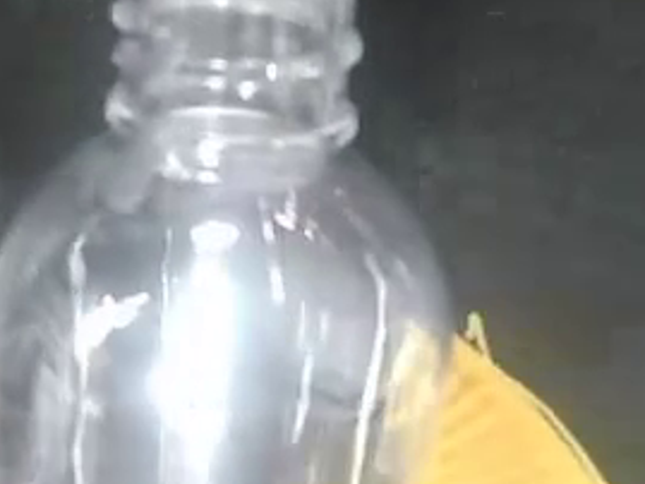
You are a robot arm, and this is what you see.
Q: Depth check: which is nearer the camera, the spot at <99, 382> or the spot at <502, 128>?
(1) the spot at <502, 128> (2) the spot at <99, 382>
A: (2)
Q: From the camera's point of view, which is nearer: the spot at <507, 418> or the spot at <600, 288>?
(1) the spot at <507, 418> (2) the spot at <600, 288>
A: (1)
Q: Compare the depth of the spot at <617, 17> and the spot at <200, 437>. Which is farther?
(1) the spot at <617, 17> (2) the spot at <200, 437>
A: (1)
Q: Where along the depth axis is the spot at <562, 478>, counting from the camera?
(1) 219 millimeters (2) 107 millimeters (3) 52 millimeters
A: (2)
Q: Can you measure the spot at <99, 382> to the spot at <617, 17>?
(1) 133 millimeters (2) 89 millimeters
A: (2)
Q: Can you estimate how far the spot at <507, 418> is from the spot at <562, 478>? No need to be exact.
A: 10 millimeters
